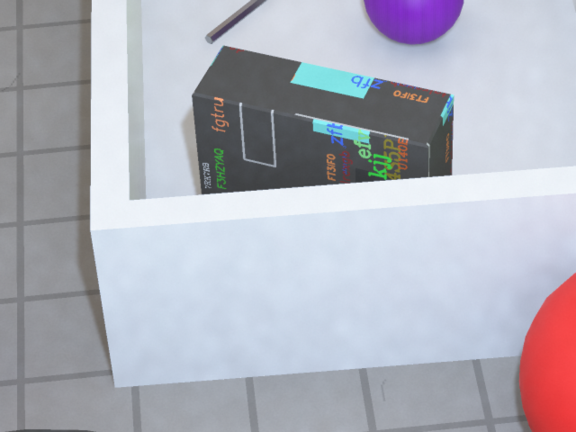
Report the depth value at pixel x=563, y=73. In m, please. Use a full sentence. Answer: Relative to the camera, pixel x=563, y=73 sits at a depth of 0.77 meters.
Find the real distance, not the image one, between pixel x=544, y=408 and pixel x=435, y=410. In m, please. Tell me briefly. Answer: Pixel x=544, y=408 and pixel x=435, y=410 are 0.07 meters apart.
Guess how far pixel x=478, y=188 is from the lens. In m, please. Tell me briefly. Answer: Pixel x=478, y=188 sits 0.62 meters from the camera.
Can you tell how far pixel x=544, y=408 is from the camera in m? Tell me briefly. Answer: Measured from the camera, pixel x=544, y=408 is 0.60 meters away.
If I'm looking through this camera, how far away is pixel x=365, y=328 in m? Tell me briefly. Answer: The image puts pixel x=365, y=328 at a depth of 0.66 meters.
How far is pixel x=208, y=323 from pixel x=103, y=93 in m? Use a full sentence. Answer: The segment joining pixel x=208, y=323 and pixel x=103, y=93 has a length of 0.09 meters.
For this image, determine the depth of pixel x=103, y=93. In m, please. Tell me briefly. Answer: The depth of pixel x=103, y=93 is 0.66 meters.
